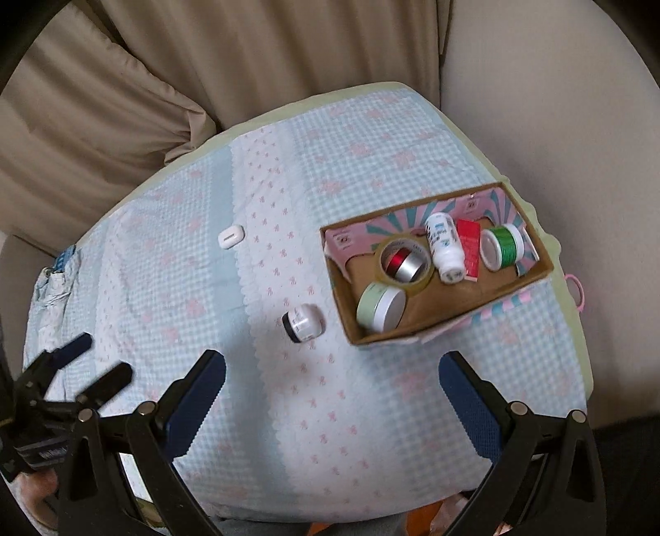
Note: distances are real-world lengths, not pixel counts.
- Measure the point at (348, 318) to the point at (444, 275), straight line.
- 15.0 cm
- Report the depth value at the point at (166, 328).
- 47.6 cm
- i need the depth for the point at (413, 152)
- 50.2 cm
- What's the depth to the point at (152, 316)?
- 49.5 cm
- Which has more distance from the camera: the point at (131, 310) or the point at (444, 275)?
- the point at (131, 310)
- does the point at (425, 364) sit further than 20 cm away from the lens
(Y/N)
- Y
